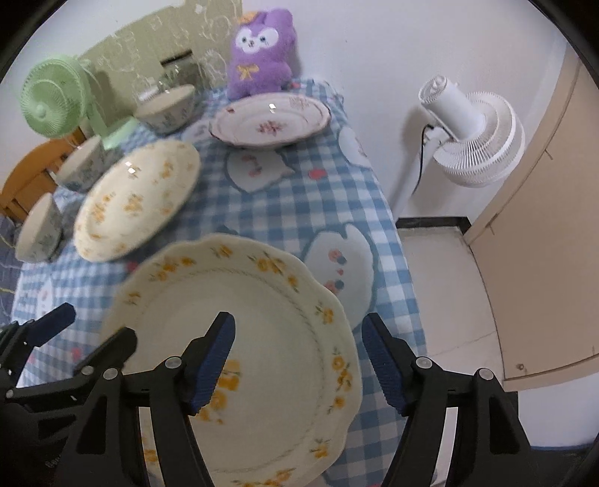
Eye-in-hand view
> From where this photo was taken, how far away is pixel (323, 340) (mm)? Format: JSON
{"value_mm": 154}
> Depth of pixel (254, 381) from the viewer (mm)? Format: JSON
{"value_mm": 154}
> Nearer to camera: pixel (230, 354), or pixel (402, 273)? Format: JSON
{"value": "pixel (230, 354)"}
